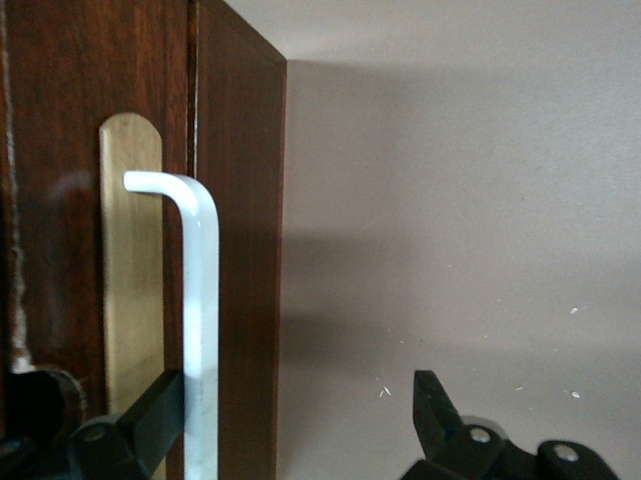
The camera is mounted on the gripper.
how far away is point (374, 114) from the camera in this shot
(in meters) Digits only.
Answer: 0.261
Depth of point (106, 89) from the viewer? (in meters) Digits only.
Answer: 0.131
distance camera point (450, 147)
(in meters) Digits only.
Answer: 0.250
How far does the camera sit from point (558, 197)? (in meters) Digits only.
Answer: 0.235
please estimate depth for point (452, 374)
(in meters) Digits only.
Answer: 0.265
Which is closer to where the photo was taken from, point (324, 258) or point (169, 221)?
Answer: point (169, 221)
